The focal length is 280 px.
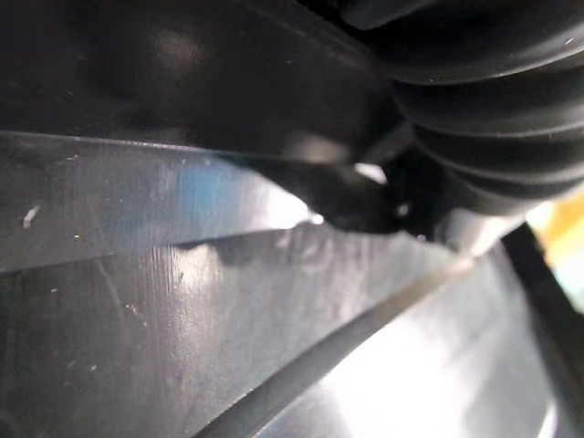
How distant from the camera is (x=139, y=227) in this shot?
0.076 m

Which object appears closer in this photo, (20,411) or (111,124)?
(20,411)

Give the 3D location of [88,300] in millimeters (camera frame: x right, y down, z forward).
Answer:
(-53, 18, 70)

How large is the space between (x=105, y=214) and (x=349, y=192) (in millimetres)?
94

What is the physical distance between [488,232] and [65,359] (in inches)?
5.14

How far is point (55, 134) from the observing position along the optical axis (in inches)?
2.55

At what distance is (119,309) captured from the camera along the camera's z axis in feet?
0.245

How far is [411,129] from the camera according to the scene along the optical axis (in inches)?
3.25

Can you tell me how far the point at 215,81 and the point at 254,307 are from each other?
74 millimetres

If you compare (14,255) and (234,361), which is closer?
(14,255)

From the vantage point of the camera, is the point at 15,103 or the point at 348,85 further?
the point at 348,85

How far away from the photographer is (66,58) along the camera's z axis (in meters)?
0.100

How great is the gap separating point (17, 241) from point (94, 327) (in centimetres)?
2.7

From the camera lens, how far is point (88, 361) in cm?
7.1

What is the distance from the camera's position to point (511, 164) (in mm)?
64

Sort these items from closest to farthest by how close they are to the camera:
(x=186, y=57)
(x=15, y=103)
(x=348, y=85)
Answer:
1. (x=15, y=103)
2. (x=348, y=85)
3. (x=186, y=57)

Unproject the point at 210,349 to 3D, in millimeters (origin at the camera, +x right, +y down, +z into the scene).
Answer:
(-29, 40, 89)

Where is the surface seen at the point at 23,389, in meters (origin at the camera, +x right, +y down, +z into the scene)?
(-0.062, 0.036, 0.060)

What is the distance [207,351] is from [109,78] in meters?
0.113

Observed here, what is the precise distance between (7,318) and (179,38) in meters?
0.104

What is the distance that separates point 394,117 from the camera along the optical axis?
0.318 feet

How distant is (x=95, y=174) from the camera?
0.069m

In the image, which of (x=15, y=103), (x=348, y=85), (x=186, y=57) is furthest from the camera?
(x=186, y=57)
